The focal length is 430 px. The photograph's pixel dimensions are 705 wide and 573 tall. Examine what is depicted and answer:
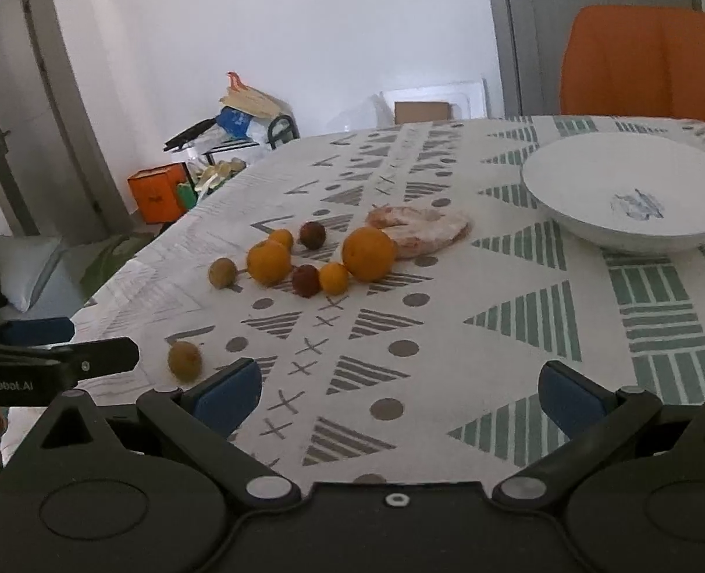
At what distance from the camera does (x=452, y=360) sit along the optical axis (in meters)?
0.257

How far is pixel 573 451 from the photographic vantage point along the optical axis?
6.3 cm

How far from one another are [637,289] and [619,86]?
2.043 feet

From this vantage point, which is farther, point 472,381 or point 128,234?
point 128,234

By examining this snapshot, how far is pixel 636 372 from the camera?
8.11 inches

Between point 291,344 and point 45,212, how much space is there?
3.366 m

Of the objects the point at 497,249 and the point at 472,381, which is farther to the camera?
the point at 497,249

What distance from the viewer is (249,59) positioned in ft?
6.306

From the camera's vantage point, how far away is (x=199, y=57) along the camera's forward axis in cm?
200.0

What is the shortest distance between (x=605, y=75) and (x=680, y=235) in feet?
1.997

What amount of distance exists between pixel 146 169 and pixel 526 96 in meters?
2.298

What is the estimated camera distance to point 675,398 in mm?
183

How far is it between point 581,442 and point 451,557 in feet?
0.115

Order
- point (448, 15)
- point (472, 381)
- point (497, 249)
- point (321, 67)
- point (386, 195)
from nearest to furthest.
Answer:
point (472, 381), point (497, 249), point (386, 195), point (448, 15), point (321, 67)

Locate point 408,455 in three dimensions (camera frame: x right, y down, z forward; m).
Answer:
(0.027, 0.088, 0.213)

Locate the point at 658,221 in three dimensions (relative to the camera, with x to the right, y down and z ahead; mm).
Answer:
(256, -52, 298)

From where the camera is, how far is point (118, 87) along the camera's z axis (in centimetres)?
229.0

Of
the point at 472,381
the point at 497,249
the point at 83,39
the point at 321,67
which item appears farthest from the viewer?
the point at 83,39

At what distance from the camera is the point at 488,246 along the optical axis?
1.102ft

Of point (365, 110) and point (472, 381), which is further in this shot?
point (365, 110)

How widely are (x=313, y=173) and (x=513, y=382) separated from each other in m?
0.419

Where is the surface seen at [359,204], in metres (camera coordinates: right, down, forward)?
(0.007, -0.086, 0.454)

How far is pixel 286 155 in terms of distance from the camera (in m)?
0.673
